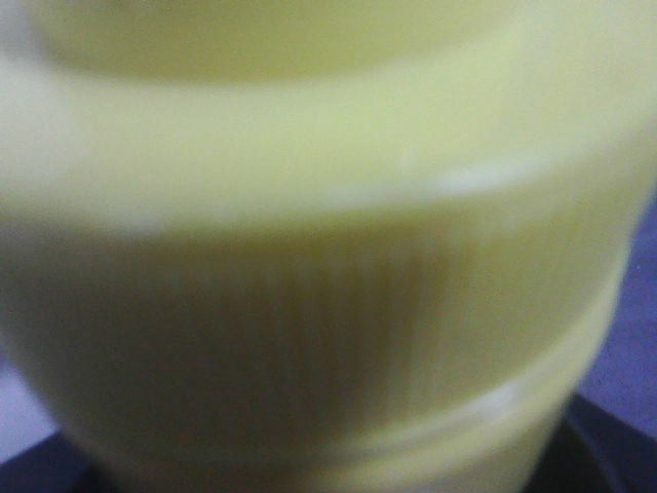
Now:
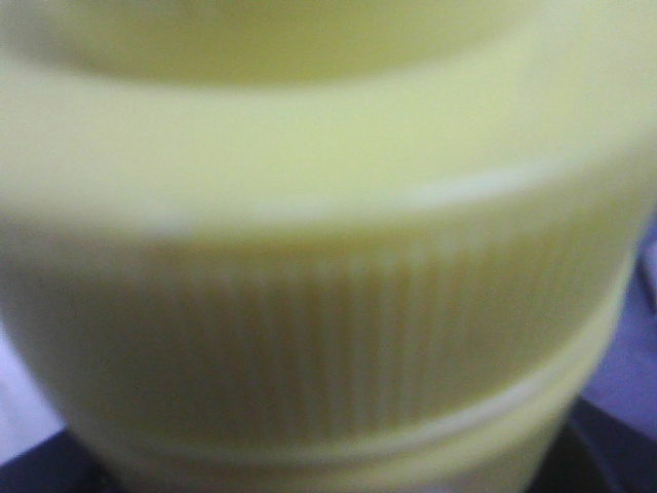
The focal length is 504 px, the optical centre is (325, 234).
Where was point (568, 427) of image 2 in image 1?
on the gripper
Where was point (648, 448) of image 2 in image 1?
on the gripper
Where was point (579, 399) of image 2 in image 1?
on the gripper
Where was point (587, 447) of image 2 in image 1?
on the gripper
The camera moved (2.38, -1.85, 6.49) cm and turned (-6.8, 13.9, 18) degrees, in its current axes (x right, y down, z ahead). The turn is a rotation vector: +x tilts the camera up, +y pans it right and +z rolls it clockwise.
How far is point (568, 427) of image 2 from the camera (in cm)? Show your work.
Match in image 1: it moves with the camera, so can't triangulate
Depth ≈ 10.7 cm
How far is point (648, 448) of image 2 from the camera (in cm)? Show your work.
Match in image 1: it moves with the camera, so can't triangulate
Depth ≈ 9.5 cm
